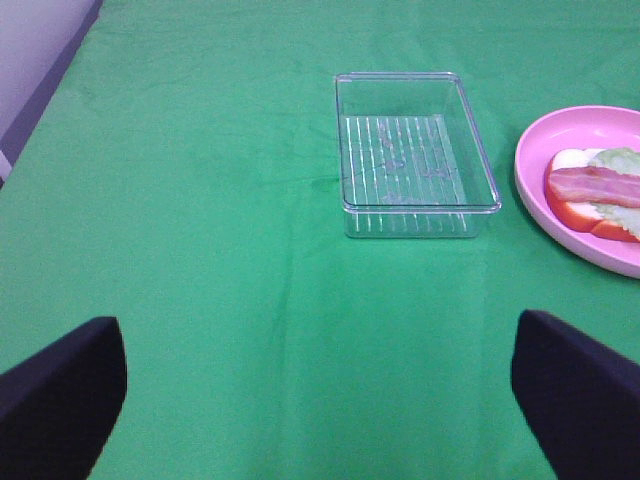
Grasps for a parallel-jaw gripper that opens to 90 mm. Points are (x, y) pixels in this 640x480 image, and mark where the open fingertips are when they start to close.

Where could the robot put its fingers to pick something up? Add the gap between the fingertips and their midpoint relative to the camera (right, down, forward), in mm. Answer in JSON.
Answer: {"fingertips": [[439, 151], [493, 151]], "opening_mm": 54, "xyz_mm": [148, -67, 494]}

